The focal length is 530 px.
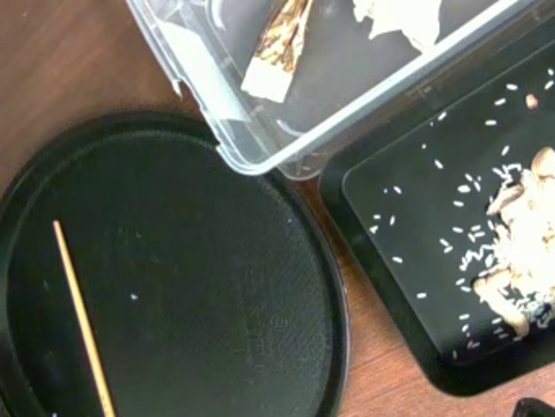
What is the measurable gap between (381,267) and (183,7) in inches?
10.04

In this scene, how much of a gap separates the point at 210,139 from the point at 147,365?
0.690 ft

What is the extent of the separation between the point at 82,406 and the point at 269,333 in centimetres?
21.2

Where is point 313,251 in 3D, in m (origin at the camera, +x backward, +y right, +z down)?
(-0.410, 0.027, 0.034)

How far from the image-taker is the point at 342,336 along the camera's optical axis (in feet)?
1.292

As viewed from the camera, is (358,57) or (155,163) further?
(155,163)

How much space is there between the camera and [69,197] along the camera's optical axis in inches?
18.95

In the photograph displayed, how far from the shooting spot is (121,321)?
47.1cm

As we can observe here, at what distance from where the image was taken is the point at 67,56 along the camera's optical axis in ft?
1.575

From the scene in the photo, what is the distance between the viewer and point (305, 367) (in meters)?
0.419

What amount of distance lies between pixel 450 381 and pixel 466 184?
0.463 ft

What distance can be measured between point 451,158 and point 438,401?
0.591 feet

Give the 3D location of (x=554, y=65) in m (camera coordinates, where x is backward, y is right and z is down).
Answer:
(-0.361, 0.183, -0.094)

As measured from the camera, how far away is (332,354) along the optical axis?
406mm

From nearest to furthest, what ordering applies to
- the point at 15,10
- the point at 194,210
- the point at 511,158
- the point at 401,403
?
the point at 511,158 < the point at 401,403 < the point at 194,210 < the point at 15,10

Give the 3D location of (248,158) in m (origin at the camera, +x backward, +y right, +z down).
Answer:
(-0.331, -0.019, -0.031)

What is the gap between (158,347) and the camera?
0.461m

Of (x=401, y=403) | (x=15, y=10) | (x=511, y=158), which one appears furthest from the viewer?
(x=15, y=10)

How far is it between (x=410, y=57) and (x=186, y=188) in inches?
7.96

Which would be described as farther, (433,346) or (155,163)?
(155,163)

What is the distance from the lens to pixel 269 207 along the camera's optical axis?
42.2cm

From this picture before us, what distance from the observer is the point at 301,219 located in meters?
0.404

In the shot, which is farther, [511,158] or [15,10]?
[15,10]
